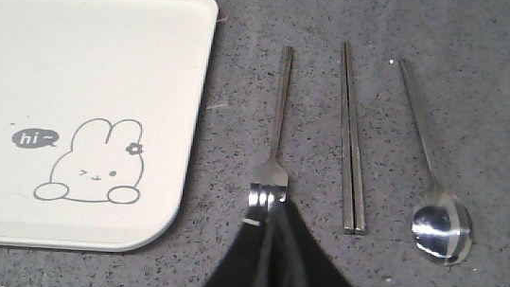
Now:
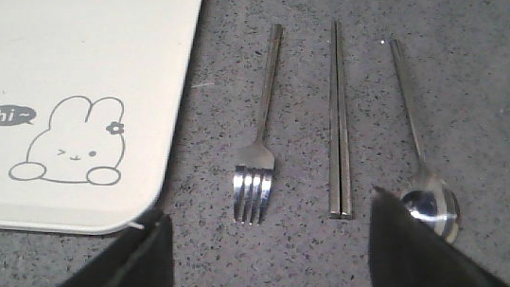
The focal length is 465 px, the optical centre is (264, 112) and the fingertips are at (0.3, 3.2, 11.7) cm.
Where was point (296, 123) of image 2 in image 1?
[309, 141]
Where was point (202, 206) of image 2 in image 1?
[218, 222]
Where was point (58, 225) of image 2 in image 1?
[80, 243]
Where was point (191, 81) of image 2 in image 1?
[206, 103]
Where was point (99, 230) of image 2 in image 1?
[120, 247]
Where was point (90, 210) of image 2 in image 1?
[111, 228]
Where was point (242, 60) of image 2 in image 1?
[255, 81]
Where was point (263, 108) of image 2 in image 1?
[276, 127]
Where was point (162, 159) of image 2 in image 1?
[179, 178]
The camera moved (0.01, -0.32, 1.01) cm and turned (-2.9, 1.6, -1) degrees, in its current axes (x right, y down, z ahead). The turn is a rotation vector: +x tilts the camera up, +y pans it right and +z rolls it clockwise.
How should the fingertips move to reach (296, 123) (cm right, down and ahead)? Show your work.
Match in image 1: (309, 141)
Lens distortion: small
Without the rotation = (309, 141) rotated by (2.9, -1.6, 1) degrees = (296, 118)
Disparity in y = 118 − 123 = -5 px, too small to triangulate
Estimated depth ≈ 33.2 cm
Right of the camera = (x − centre x) × depth / focal length = (296 − 264) × 33.2 / 465 = 2.3 cm
Down from the camera = (y − centre y) × depth / focal length = (123 − 112) × 33.2 / 465 = 0.8 cm
Offset = (right, down, depth) − fingertips = (2.3, 0.8, 33.2) − (0.3, 3.2, 11.7) = (2.0, -2.4, 21.5) cm
Would the fingertips close on that exact spot? no
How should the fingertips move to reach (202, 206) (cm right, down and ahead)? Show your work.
Match in image 1: (218, 222)
Lens distortion: small
Without the rotation = (218, 222) rotated by (2.9, -1.6, 1) degrees = (204, 197)
Disparity in y = 197 − 206 = -9 px, too small to triangulate
Estimated depth ≈ 28.7 cm
Right of the camera = (x − centre x) × depth / focal length = (202 − 264) × 28.7 / 465 = -3.8 cm
Down from the camera = (y − centre y) × depth / focal length = (206 − 112) × 28.7 / 465 = 5.8 cm
Offset = (right, down, depth) − fingertips = (-3.8, 5.8, 28.7) − (0.3, 3.2, 11.7) = (-4.1, 2.6, 17.0) cm
Would the fingertips close on that exact spot? no
